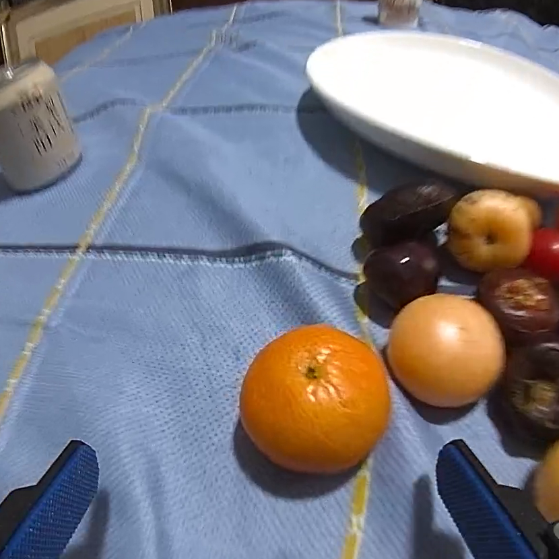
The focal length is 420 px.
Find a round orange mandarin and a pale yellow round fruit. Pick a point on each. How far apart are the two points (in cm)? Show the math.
Round orange mandarin: at (314, 399), depth ≈ 11.2 cm
Pale yellow round fruit: at (446, 351), depth ≈ 12.9 cm
Difference across the image ≈ 4.8 cm
Depth difference = 12.9 - 11.2 = 1.7 cm
Total distance = √(difference across the image² + depth difference²) = √(4.8² + 1.7²) = 5.1 cm
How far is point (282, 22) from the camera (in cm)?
43.9
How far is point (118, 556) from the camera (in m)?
0.118
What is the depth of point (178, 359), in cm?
16.5
